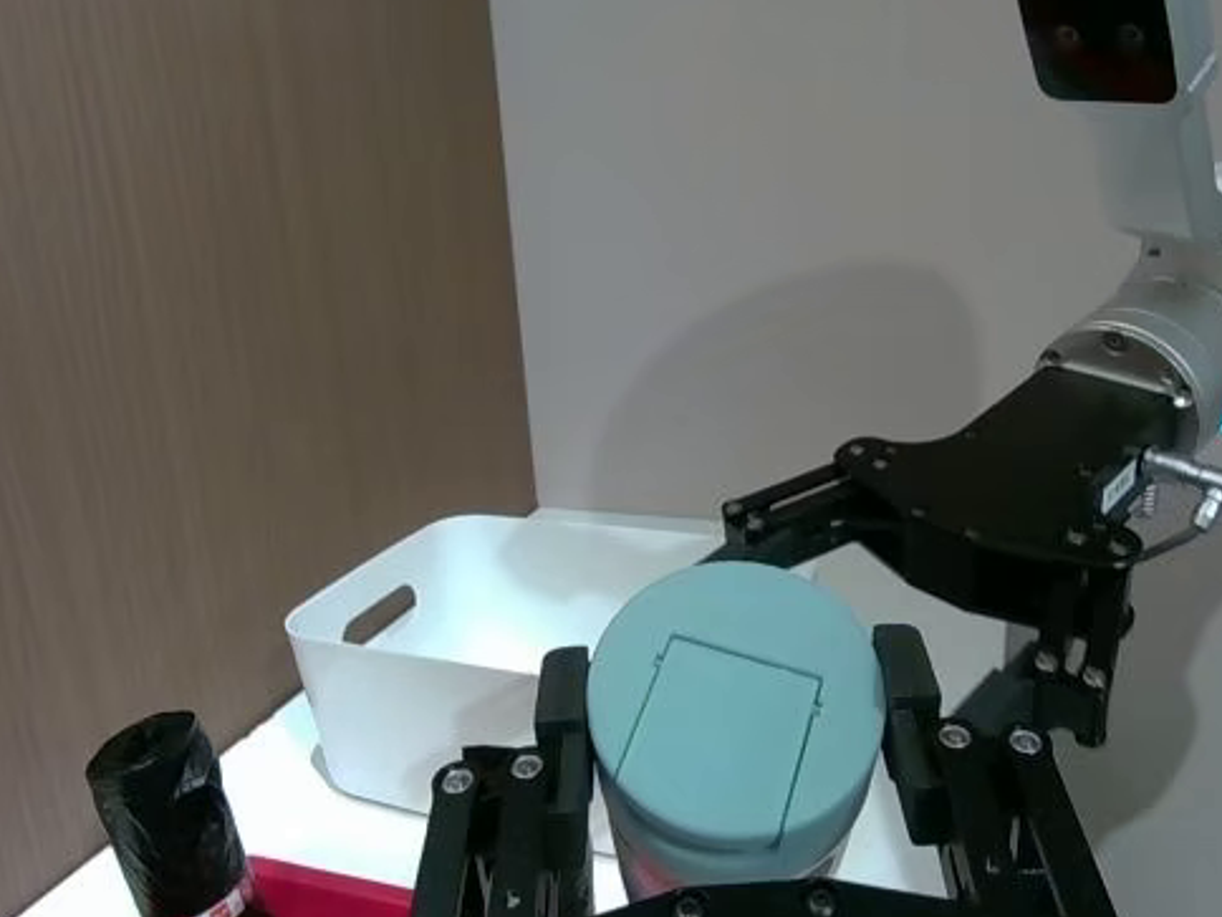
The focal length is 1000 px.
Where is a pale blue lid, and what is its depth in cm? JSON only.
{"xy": [730, 728], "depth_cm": 16.1}
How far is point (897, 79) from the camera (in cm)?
85.0
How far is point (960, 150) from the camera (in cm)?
84.6
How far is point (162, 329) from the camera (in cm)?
61.0
